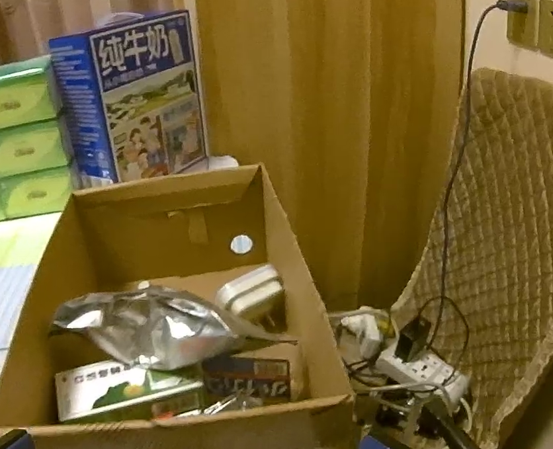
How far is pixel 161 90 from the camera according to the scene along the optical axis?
2.480ft

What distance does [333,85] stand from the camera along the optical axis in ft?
2.88

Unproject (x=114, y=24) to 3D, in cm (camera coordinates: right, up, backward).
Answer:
(-21.8, 29.7, -64.8)

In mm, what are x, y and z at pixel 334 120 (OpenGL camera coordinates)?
(110, 194, -910)

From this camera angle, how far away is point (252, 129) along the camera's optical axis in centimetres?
88.5

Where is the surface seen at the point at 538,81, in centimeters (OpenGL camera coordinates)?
(39.5, 22.7, -65.1)

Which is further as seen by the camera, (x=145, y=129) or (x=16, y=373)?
(x=145, y=129)

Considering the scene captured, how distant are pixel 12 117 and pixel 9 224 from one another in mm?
183

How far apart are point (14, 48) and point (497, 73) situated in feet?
4.72

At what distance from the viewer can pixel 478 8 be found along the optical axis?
811mm

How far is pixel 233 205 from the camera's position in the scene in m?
0.54

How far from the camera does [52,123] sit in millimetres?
669

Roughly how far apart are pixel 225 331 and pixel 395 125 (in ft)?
2.40

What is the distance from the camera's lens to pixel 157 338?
0.35 meters

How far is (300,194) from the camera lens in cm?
96.8

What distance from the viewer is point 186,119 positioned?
2.702ft

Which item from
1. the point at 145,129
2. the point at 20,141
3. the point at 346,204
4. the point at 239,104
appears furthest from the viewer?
the point at 346,204

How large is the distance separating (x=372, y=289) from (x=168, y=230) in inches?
27.08

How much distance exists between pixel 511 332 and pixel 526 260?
112mm

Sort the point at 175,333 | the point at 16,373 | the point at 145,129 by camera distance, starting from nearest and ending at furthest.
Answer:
the point at 16,373
the point at 175,333
the point at 145,129

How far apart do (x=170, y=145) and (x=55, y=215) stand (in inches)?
8.69

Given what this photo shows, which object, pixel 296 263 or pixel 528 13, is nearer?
pixel 296 263
